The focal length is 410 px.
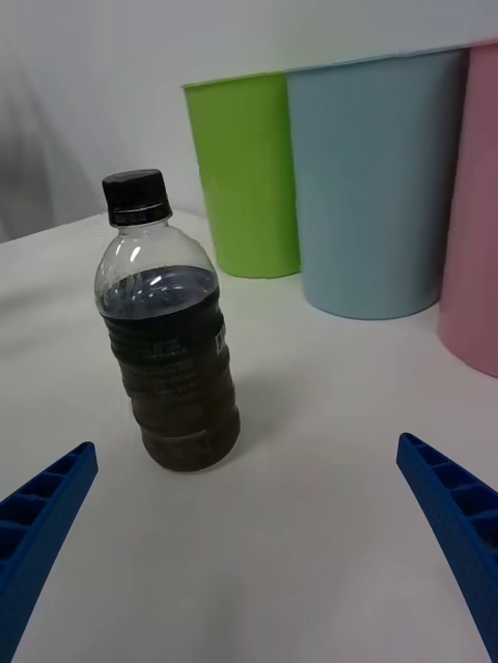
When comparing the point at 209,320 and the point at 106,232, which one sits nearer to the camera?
the point at 209,320

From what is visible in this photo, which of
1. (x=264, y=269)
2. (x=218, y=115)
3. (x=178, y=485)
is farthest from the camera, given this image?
(x=264, y=269)

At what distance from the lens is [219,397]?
0.25 m

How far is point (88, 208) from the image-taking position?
1183 millimetres

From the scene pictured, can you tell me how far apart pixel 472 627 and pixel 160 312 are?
0.661 ft

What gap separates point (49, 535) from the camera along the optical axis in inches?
4.12

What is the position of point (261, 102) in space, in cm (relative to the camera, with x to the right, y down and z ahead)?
(1.7, -23.1, 40.1)

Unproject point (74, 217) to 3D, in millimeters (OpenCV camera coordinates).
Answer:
(-547, -378, 1300)

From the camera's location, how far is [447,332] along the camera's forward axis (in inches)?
13.52

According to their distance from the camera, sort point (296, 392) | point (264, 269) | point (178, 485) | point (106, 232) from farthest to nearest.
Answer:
point (106, 232) > point (264, 269) > point (296, 392) > point (178, 485)

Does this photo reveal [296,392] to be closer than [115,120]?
Yes

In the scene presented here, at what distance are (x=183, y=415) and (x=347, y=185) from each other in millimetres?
236

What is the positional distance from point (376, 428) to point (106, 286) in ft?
0.65

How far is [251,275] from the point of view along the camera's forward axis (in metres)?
0.51

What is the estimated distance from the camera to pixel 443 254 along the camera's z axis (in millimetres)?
379

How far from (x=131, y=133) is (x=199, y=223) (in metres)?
0.29

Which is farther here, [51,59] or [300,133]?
[51,59]

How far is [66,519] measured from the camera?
117 millimetres

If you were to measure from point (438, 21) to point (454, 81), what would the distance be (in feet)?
0.45

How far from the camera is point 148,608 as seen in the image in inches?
7.84

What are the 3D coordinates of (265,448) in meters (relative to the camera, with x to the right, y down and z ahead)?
(0.014, 0.078, 0.279)

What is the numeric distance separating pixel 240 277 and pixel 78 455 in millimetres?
409

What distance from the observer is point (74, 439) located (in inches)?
12.15
